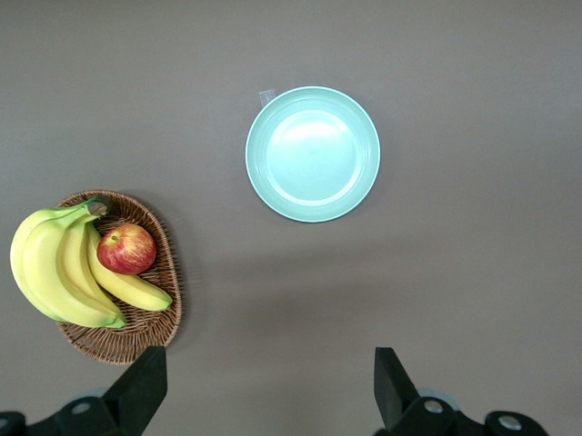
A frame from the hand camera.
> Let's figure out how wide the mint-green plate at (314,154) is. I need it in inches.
7.8 in
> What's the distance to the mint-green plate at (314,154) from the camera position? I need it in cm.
53.2 cm
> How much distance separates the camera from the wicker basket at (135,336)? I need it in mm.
566 mm
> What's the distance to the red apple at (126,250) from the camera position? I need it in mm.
487 mm
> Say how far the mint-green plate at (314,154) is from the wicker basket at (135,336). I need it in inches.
16.0 in
